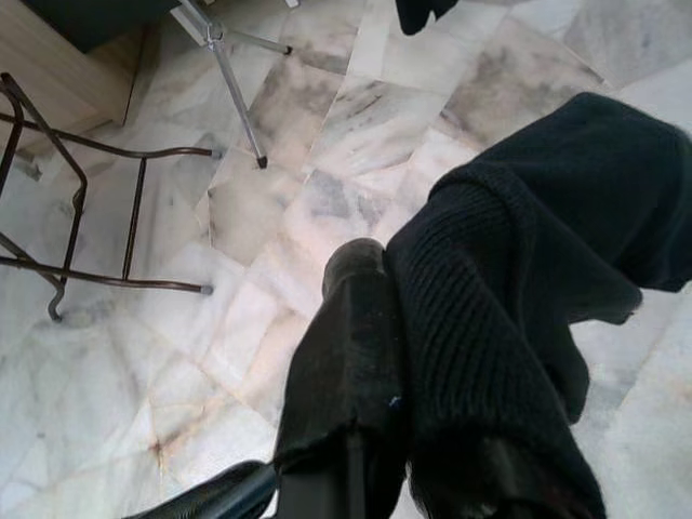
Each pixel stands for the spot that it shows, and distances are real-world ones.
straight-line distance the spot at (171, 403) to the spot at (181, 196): 23.8 inches
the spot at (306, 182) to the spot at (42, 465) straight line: 40.6 inches
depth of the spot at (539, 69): 39.9 inches
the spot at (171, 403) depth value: 42.3 inches
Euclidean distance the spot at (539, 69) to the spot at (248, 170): 31.2 inches
